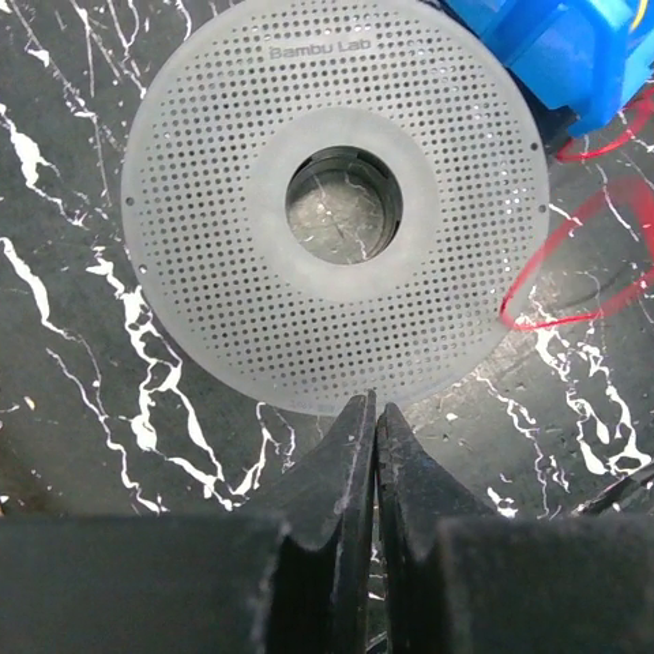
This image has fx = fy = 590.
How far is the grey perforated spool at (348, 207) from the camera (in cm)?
27.4
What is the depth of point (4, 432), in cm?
32.4
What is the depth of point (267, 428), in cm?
34.4
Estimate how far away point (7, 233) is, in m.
0.315
